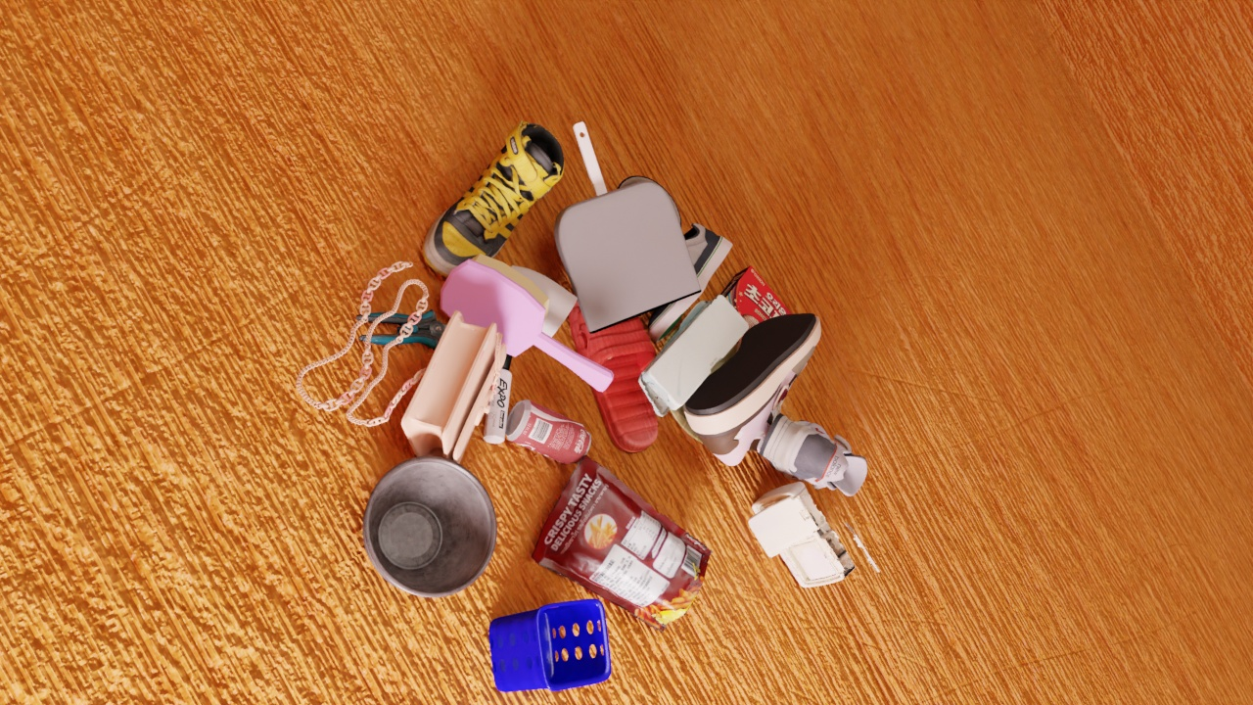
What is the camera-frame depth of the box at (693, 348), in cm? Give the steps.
Edges: (733, 306), (650, 401)
True size across the line of sight: about 17.1 cm
Size in the image = sqrt((733 - 650)^2 + (401 - 306)^2) = 126 px
Focal length: about 900 px
Depth = focal length * true size / size in the image = 900 * 17.1 / 126 = 122.1 cm
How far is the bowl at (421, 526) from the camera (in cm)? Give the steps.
Edges: (429, 455), (429, 597)
True size across the line of sight: about 14.9 cm
Size in the image = 597 - 455 = 142 px
Depth = focal length * true size / size in the image = 900 * 14.9 / 142 = 94.4 cm
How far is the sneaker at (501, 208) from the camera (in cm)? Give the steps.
Edges: (553, 136), (436, 272)
True size across the line of sight: about 22.5 cm
Size in the image = sqrt((553 - 436)^2 + (272 - 136)^2) = 179 px
Depth = focal length * true size / size in the image = 900 * 22.5 / 179 = 113.1 cm
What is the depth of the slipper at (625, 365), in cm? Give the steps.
Edges: (577, 306), (634, 453)
True size across the line of sight: about 20.8 cm
Size in the image = sqrt((634 - 577)^2 + (453 - 306)^2) = 158 px
Depth = focal length * true size / size in the image = 900 * 20.8 / 158 = 118.5 cm
